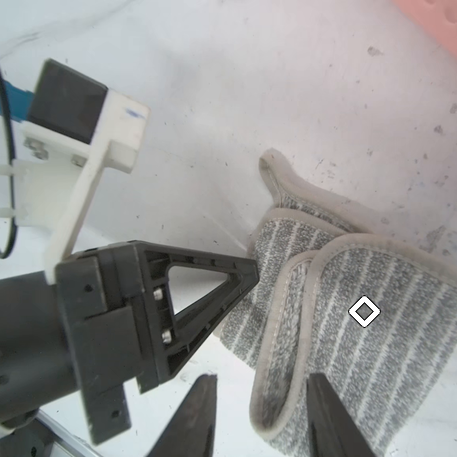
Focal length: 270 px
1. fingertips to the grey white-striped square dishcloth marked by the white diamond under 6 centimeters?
Nope.
